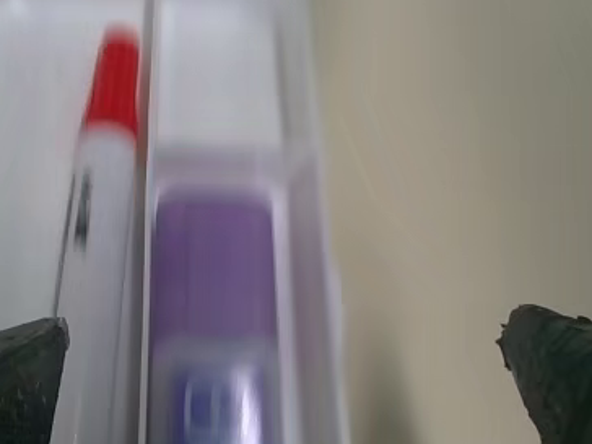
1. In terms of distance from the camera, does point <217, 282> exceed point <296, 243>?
No
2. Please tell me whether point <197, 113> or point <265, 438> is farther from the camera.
point <197, 113>
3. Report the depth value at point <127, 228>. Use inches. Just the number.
5.5
